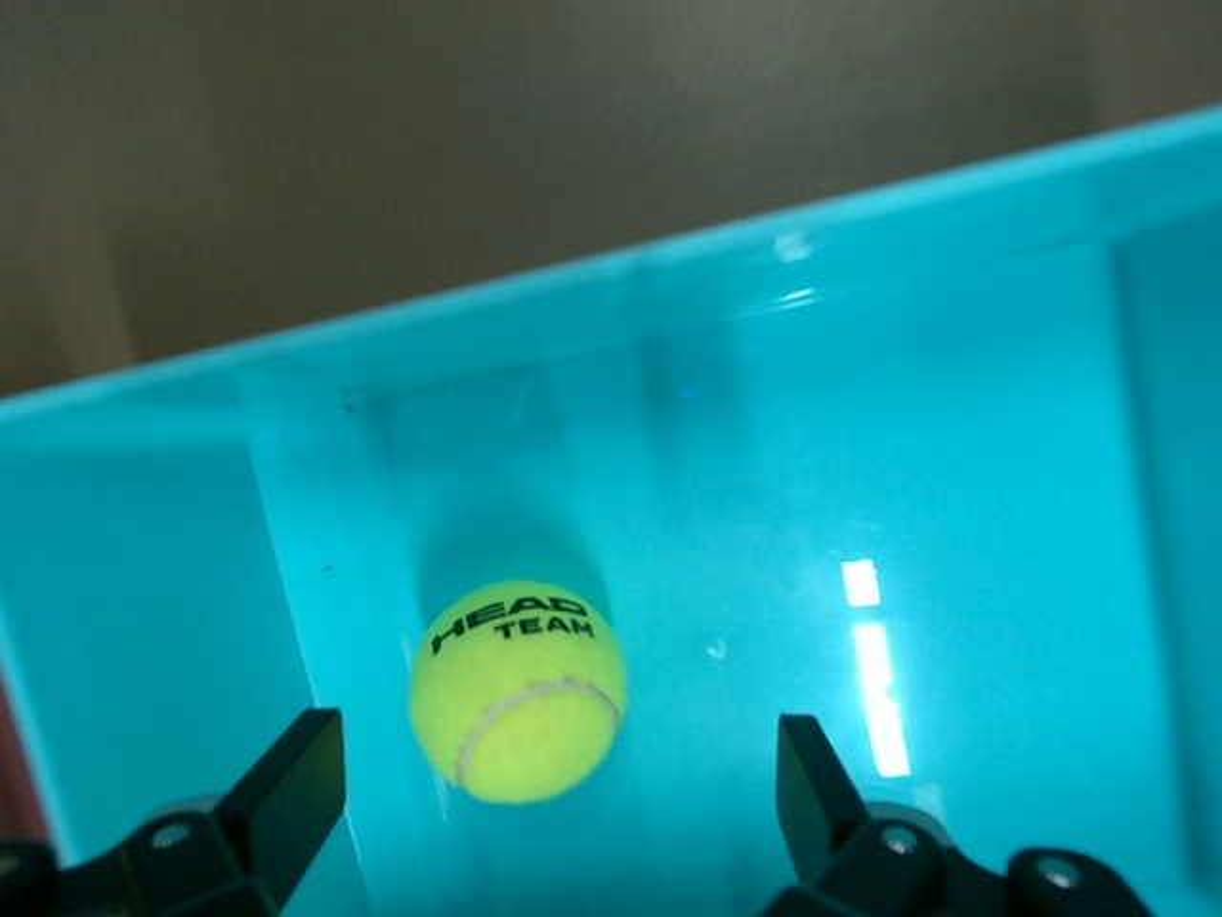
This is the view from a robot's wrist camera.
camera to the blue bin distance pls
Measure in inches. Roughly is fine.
Depth: 9 inches.
